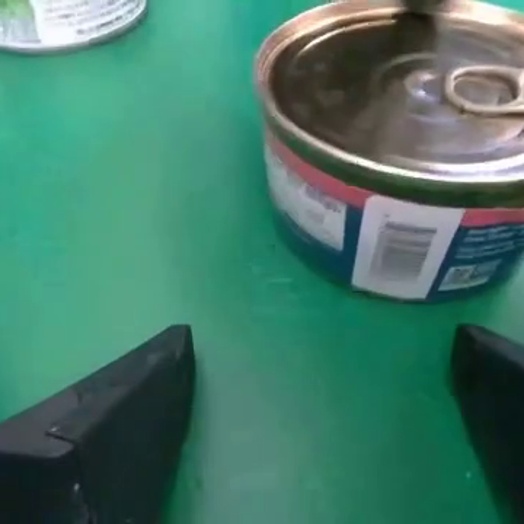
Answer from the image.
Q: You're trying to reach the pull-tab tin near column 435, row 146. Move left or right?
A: Right.
